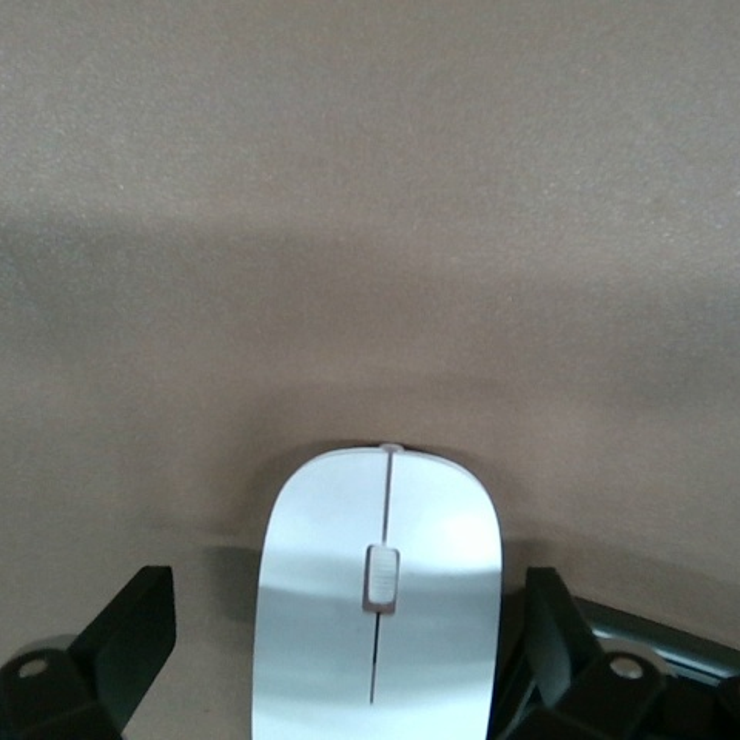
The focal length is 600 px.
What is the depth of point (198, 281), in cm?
14.1
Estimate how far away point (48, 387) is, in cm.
14.7
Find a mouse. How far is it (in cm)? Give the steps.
Position in the image: (380, 597)
Opposite edges: (258, 592), (500, 592)
Size in pixels = 500 - 258 = 242 px
True size ≈ 5.5 cm
Depth = focal length × true size / size in pixels = 600 × 5.5 / 242 = 13.6 cm
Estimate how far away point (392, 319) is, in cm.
14.2
